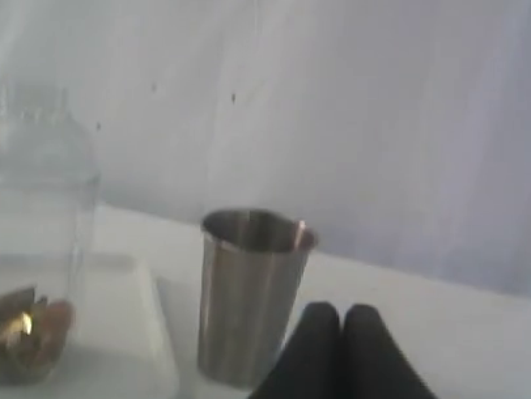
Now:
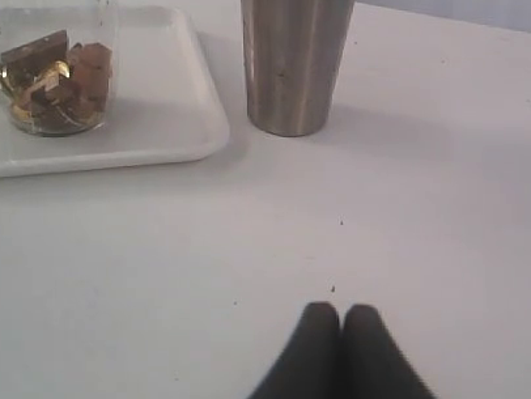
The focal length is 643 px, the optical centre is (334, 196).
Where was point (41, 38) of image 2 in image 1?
[10, 293]
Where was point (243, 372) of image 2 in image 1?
out of view
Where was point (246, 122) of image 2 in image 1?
[195, 370]
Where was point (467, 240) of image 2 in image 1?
out of view
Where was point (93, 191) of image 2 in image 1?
out of view
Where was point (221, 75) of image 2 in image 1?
[176, 321]
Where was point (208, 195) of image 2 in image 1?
out of view
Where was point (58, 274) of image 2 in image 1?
out of view
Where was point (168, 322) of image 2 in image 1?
out of view
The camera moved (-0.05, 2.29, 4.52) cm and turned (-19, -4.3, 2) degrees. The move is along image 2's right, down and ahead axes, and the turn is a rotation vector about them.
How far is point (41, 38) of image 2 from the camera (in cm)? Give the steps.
Same point in image 1: (10, 293)
Lens distortion: small
Without the rotation = (10, 293) rotated by (19, 4.3, -2) degrees = (68, 88)
Disparity in y = 88 - 38 = 50 px
Pixels from centre = 88 - 196 = -108 px
Depth = (focal length × move down - pixels from centre × move ahead) / disparity = (643 × 2.29 - (-108) × 4.52) / 50 = (1472.47 - (-488.16)) / 50 = 1960.63 / 50 = 39.2 cm
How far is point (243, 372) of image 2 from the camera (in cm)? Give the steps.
Same point in image 1: out of view, so can't triangulate
Depth ≈ 30.0 cm
